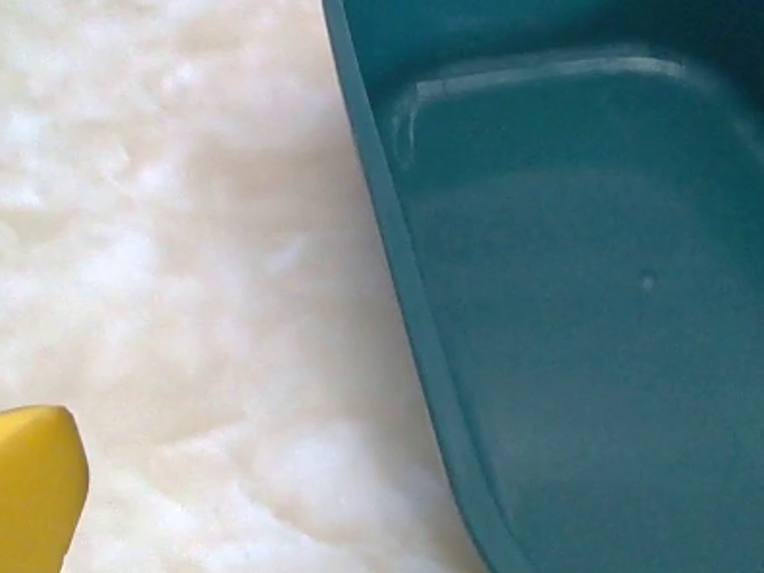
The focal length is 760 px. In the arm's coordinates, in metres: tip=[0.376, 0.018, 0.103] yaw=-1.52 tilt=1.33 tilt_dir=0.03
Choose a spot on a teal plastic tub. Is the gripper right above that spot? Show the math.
Teal plastic tub: at (701, 220)
Where the gripper would land: (444, 548)
Offset right in the picture ≈ 0.085 m
Offset up in the picture ≈ 0.130 m
Picture right, in the arm's axes = (cos(yaw), sin(yaw)) = (cos(-1.52), sin(-1.52)) = (0.051, -0.999)
Picture up, in the arm's axes = (-sin(yaw), cos(yaw)) = (0.999, 0.051)
Move = offset right * picture right + offset up * picture up = 0.085 * (0.051, -0.999) + 0.130 * (0.999, 0.051) = (0.134, -0.078) m
New position = tip + move = (0.376, 0.018) + (0.134, -0.078) = (0.510, -0.060) m
Length of the move = sqrt(0.134^2 + (-0.078)^2) = 0.155 m
Lined up (within 0.02 m)? 0.155 >= 0.02, so no
